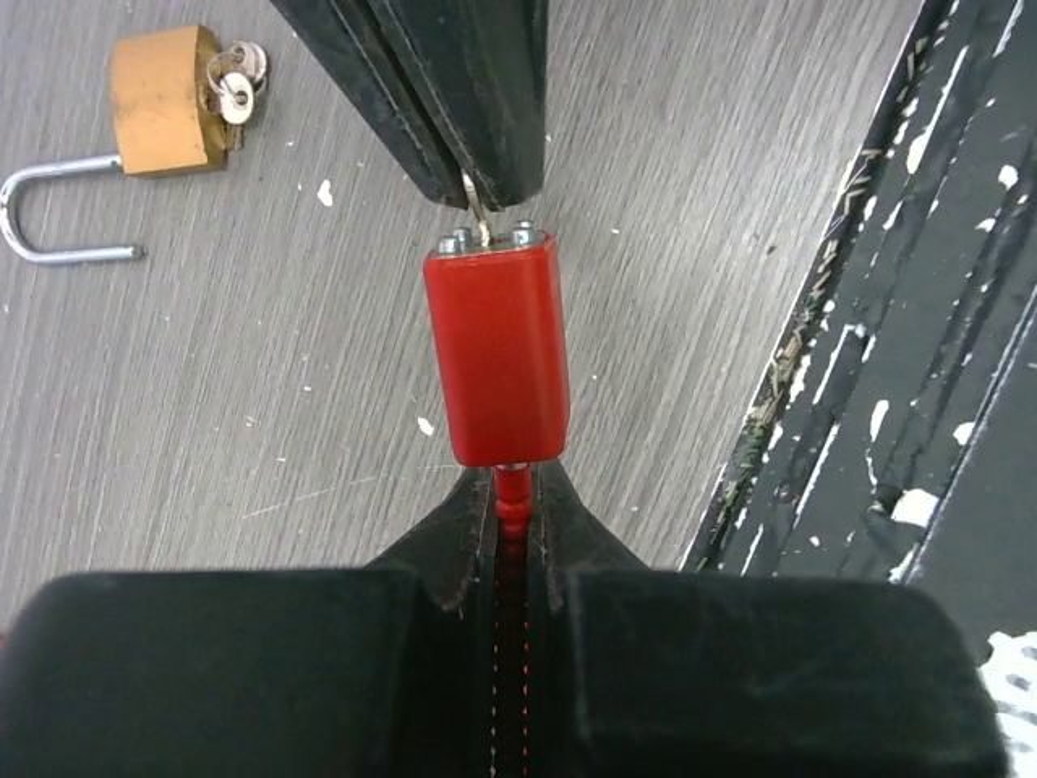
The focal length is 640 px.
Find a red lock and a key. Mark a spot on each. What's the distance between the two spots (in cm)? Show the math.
Red lock: at (499, 347), depth ≈ 8.7 cm
Key: at (472, 193), depth ≈ 9.1 cm
Offset in the image plane ≈ 2.3 cm
Depth offset = 9.1 − 8.7 = 0.4 cm
Total distance = √(offset in the image plane² + depth offset²) = √(2.3² + 0.4²) = 2.3 cm
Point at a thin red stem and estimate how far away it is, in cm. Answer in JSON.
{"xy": [511, 491], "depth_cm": 10.4}
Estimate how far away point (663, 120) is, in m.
0.231
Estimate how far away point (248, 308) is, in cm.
28.0
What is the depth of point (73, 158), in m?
0.296
